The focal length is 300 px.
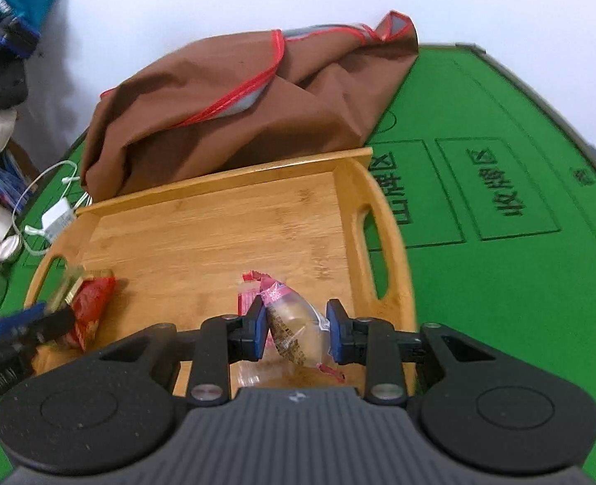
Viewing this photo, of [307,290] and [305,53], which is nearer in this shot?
[307,290]

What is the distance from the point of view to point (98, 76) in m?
0.653

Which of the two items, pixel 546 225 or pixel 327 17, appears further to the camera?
pixel 327 17

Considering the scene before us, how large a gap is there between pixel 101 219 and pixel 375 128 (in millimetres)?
375

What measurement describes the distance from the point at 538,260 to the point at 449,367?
0.734 feet

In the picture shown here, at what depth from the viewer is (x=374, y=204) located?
22.7cm

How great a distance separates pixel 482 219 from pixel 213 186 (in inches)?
10.65

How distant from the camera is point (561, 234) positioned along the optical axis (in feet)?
0.703

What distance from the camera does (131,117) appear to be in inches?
11.32

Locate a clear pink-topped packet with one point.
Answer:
(296, 326)

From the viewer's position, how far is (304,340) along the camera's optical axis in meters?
0.127

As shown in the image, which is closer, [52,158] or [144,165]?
[144,165]

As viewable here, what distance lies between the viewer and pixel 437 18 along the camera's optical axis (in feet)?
1.704

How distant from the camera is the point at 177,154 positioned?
0.310 m

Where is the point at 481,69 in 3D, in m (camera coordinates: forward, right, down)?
(0.457, 0.363, -0.334)

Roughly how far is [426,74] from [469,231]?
371 millimetres

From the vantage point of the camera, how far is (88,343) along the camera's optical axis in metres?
0.222

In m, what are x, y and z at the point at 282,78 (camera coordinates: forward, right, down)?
(0.290, -0.016, -0.171)
